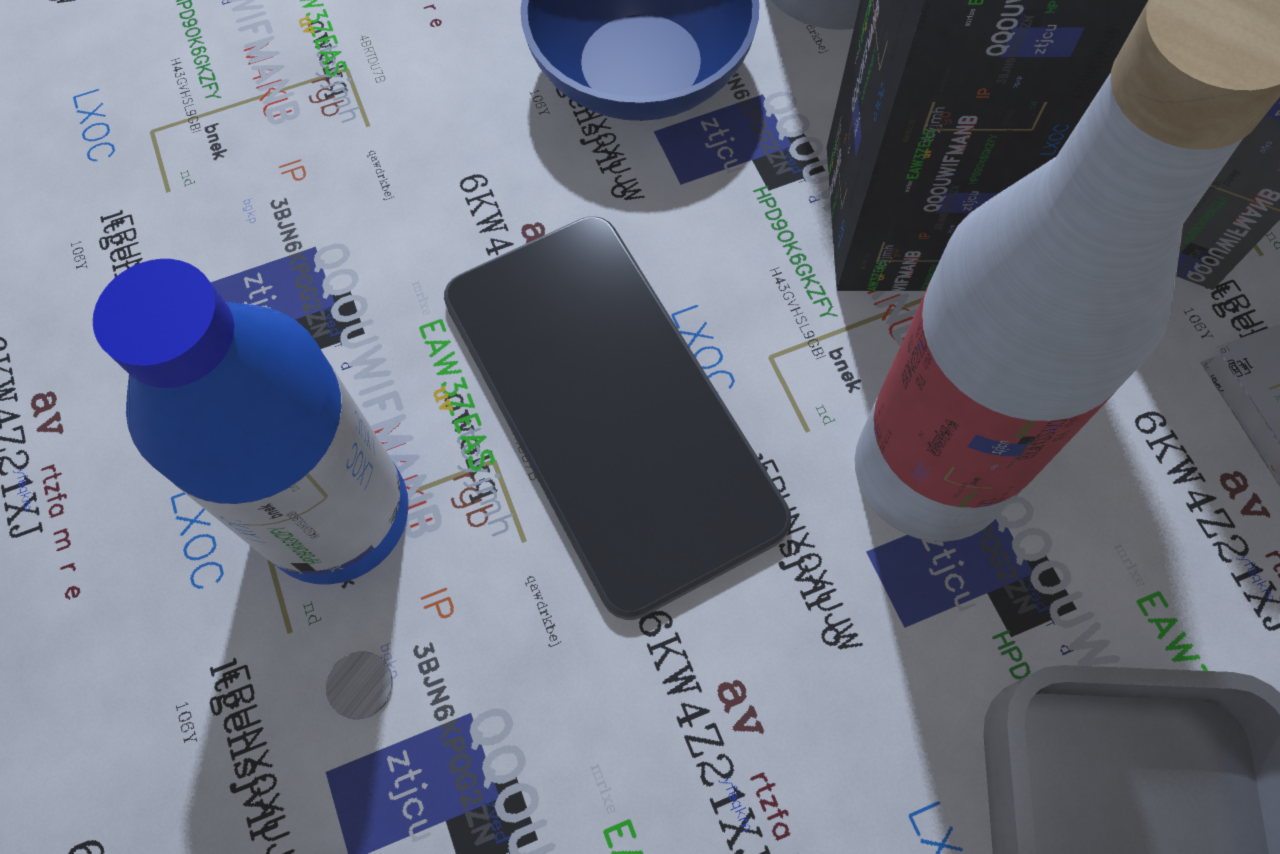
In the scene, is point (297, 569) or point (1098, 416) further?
point (1098, 416)

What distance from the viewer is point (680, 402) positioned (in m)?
0.41

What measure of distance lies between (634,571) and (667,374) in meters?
0.08

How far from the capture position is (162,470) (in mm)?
296

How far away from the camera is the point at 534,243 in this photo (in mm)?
442

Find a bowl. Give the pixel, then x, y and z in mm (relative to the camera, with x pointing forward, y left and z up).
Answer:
(639, 51), at (486, 0, 172)

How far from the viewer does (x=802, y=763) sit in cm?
36.8

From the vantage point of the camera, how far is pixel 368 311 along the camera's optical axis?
44.0 cm

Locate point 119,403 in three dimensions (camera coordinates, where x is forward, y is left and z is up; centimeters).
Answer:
(42.6, 20.8, 0.9)

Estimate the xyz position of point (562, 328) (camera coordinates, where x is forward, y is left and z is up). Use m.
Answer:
(0.426, 0.031, 0.039)

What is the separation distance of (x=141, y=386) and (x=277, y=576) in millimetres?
137

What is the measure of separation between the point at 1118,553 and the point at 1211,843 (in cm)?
10.1

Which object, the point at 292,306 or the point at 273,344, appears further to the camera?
the point at 292,306

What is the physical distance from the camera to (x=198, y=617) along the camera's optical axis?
392 millimetres

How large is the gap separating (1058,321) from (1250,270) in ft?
0.79

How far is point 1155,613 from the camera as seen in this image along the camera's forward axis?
1.267 feet

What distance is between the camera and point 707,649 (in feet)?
1.26

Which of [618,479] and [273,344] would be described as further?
[618,479]
